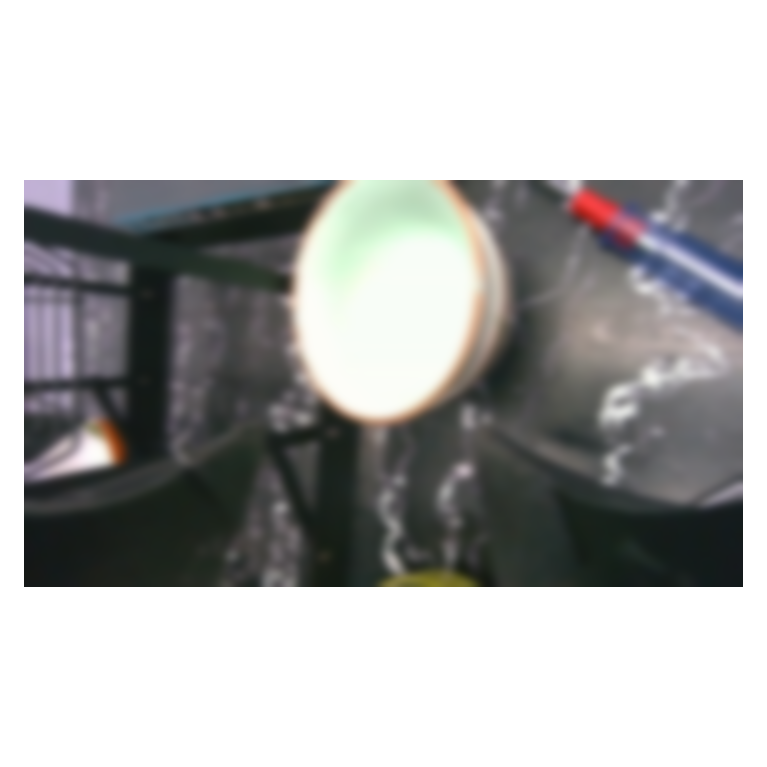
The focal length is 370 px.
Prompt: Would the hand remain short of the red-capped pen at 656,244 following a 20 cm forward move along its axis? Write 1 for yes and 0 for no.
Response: 0

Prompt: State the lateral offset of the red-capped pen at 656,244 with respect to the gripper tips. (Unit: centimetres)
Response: 14.6 cm right.

